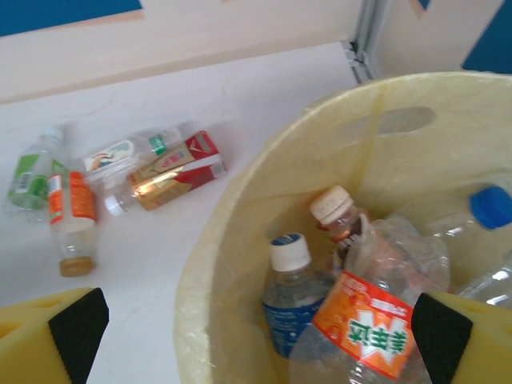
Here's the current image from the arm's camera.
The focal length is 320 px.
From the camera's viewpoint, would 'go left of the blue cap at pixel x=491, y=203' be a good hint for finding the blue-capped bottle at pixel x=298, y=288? Yes.
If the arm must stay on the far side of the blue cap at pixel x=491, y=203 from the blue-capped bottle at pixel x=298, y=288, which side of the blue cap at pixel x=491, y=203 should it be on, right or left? Right.
